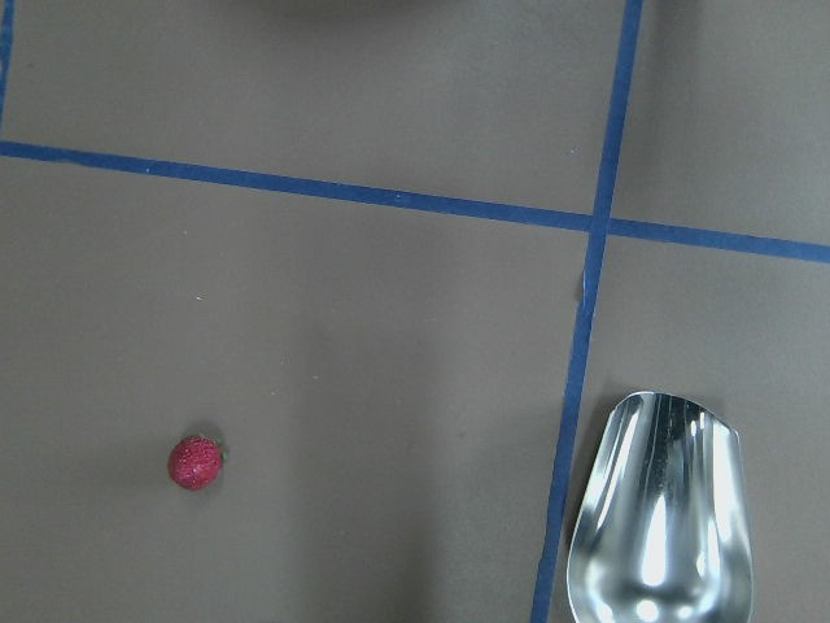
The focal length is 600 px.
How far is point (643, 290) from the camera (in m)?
0.355
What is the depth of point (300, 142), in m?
0.377
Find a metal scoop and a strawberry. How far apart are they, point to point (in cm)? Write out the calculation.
Metal scoop: pixel (662, 554), depth ≈ 33.6 cm
Strawberry: pixel (195, 464), depth ≈ 35.9 cm
Difference across the image ≈ 27.4 cm
Depth difference = 35.9 − 33.6 = 2.3 cm
Distance = √(difference across the image² + depth difference²) = √(27.4² + 2.3²) = 27.5 cm
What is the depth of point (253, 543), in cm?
37.9
